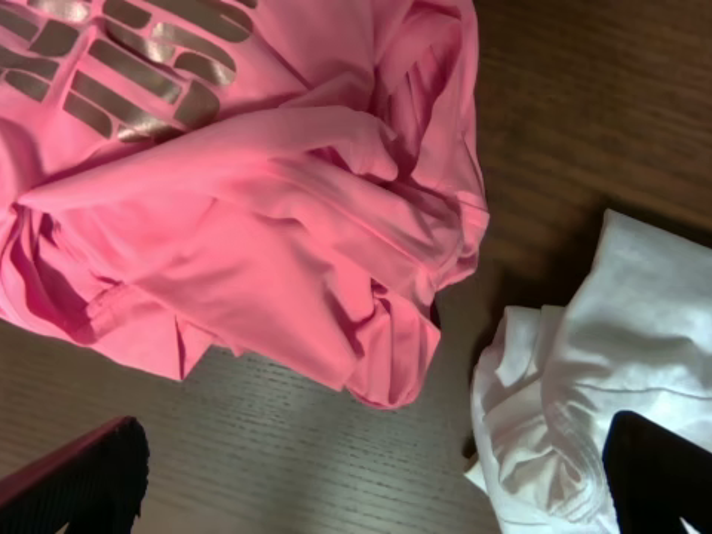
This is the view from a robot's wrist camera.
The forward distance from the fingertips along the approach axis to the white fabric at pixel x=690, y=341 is 12.8 cm.
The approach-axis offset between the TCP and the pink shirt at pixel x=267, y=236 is 12.3 cm.
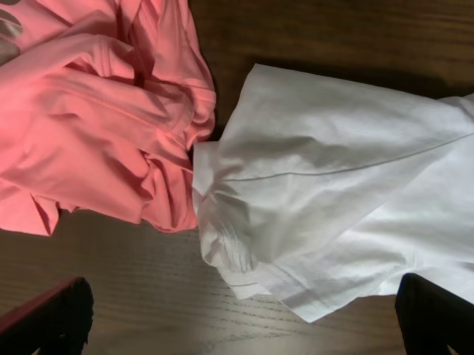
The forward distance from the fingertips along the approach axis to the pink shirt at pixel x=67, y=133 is 13.4 cm.
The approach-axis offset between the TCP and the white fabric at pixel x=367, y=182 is 12.9 cm.
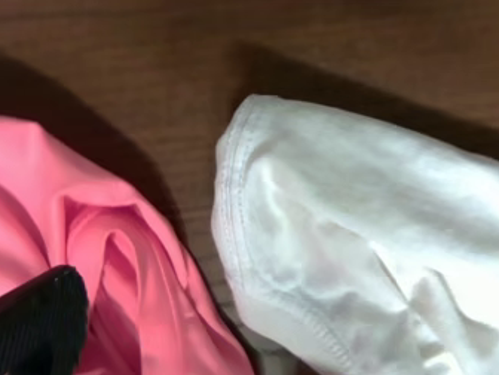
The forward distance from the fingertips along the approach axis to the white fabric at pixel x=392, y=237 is 6.8 cm.
